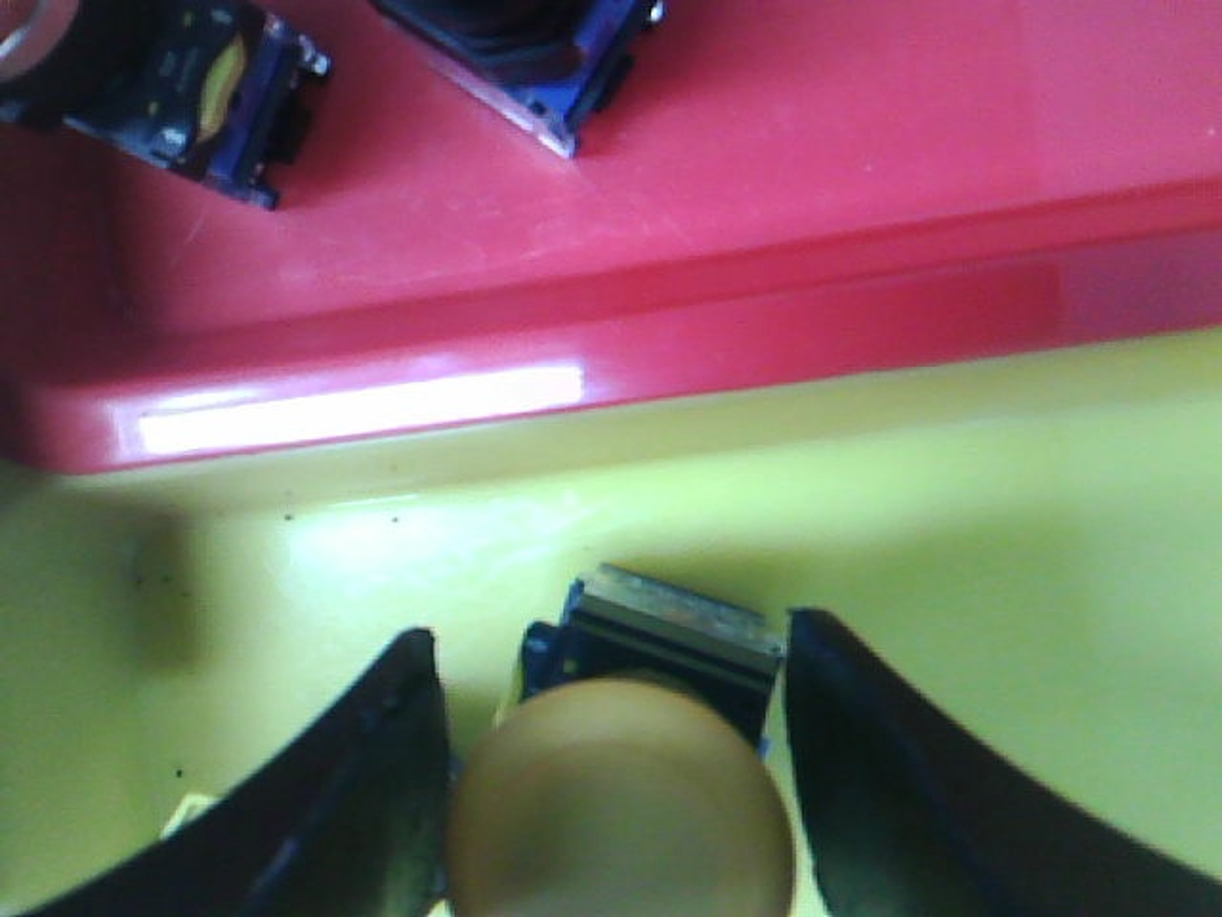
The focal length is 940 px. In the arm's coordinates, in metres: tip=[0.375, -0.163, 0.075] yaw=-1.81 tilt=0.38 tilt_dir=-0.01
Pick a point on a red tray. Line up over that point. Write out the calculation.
Red tray: pixel (821, 190)
Spot straight below the gripper: (629, 695)
Error right in the picture ≈ 0.031 m
Error up in the picture ≈ 0.075 m
Picture right, in the arm's axes = (cos(yaw), sin(yaw)) = (cos(-1.81), sin(-1.81)) = (-0.237, -0.972)
Picture up, in the arm's axes = (-sin(yaw), cos(yaw)) = (0.972, -0.237)
Move = error right · picture right + error up · picture up = 0.031 · (-0.237, -0.972) + 0.075 · (0.972, -0.237) = (0.066, -0.048) m
Target = tip + move = (0.375, -0.163) + (0.066, -0.048) = (0.441, -0.211) m
Length of the move = √(0.066² + (-0.048)²) = 0.082 m
Already lined up (within 0.02 m)? 0.082 ≥ 0.02, so no
